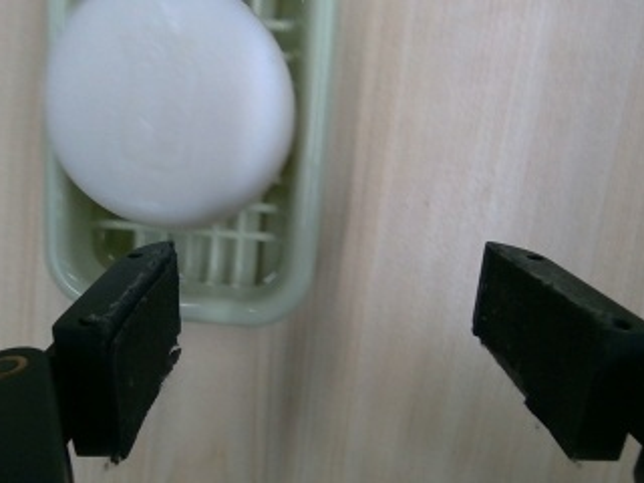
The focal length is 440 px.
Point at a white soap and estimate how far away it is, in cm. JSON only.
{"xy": [172, 113], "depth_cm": 10.8}
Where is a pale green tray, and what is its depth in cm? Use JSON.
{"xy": [246, 256], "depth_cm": 14.6}
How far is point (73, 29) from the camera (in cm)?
10.6
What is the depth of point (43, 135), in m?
0.160
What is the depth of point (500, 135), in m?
0.155
